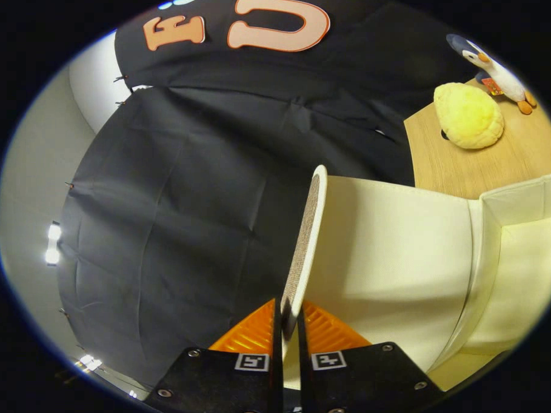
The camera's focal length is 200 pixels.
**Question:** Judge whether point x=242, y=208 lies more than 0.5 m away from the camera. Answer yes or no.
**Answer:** Yes.

